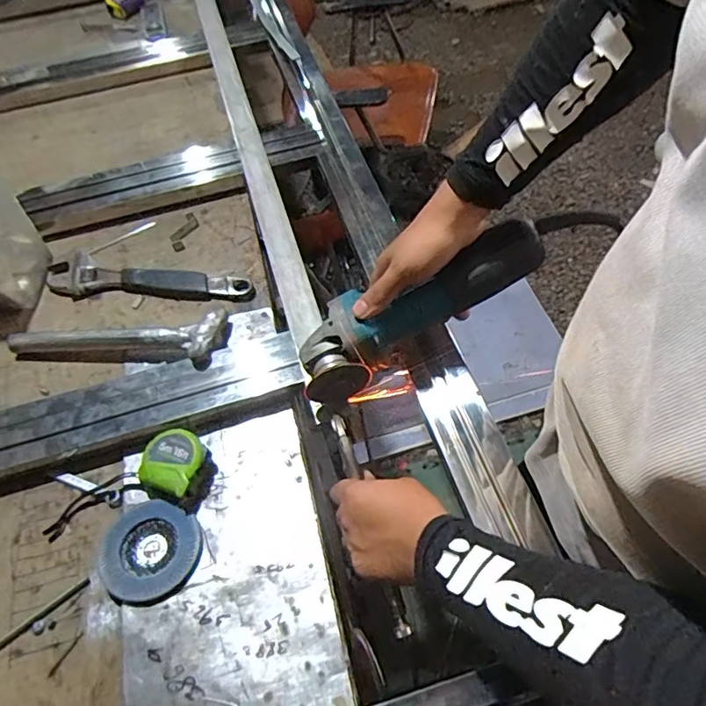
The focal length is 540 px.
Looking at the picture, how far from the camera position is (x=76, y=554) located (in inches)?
20.93

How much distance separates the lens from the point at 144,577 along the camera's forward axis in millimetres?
505

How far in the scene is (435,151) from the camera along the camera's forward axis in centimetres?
208.9

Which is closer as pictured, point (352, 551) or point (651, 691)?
point (651, 691)

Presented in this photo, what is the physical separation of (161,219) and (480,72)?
84.21 inches

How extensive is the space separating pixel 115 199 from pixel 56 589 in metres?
0.518

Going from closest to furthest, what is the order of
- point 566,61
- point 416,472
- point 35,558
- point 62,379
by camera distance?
point 566,61, point 35,558, point 62,379, point 416,472

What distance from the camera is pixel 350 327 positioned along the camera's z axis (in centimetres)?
53.6

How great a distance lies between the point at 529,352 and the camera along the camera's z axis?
5.014ft

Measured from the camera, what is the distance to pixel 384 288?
0.508m

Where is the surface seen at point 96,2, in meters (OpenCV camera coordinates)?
(-0.524, -0.716, 1.092)

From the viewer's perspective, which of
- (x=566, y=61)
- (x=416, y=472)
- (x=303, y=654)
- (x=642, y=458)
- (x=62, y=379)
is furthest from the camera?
(x=416, y=472)

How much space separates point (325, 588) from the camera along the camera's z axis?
50.1 centimetres

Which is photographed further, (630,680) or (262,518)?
(262,518)

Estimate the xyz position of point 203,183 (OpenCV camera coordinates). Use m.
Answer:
(-0.219, -0.249, 0.784)

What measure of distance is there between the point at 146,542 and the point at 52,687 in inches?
5.33

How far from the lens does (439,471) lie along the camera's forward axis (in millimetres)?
1347

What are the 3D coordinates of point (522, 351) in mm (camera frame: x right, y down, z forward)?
(491, -4, 1546)

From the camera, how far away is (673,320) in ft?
0.726

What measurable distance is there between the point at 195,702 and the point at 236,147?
2.343ft

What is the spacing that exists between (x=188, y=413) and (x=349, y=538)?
22.3 centimetres

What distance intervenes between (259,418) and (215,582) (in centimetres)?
17.8

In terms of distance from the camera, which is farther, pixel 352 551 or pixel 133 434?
pixel 133 434
